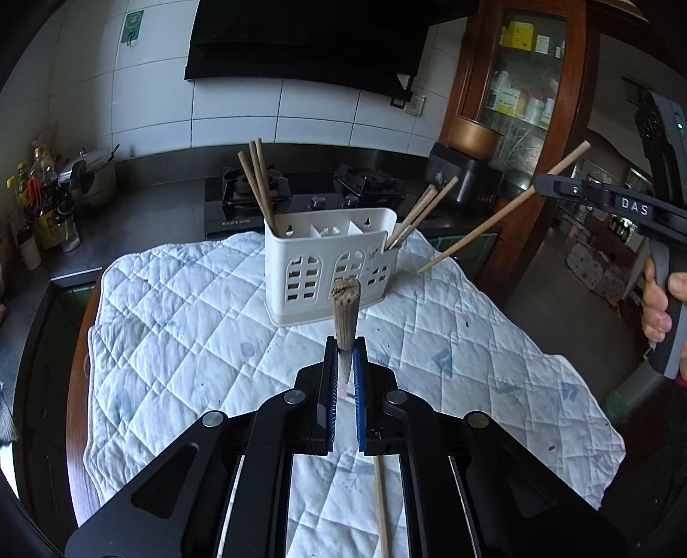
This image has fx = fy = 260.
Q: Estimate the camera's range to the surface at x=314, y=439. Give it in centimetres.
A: 6.7
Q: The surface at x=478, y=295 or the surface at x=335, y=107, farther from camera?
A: surface at x=335, y=107
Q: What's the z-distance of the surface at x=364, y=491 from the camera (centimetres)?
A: 20.2
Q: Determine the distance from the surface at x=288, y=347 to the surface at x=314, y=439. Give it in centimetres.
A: 27.9
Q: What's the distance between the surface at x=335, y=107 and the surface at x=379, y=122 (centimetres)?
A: 23.0
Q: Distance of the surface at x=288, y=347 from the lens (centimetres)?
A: 33.4
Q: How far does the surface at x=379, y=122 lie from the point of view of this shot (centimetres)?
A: 103.3
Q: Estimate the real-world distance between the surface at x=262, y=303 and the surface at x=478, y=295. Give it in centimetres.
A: 41.8
